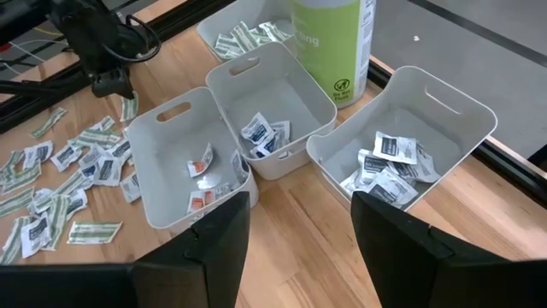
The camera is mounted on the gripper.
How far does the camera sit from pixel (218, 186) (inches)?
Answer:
16.6
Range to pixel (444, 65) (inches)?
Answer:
60.7
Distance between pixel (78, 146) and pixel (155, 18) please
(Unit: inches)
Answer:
14.3
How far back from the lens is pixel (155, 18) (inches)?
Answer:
26.5
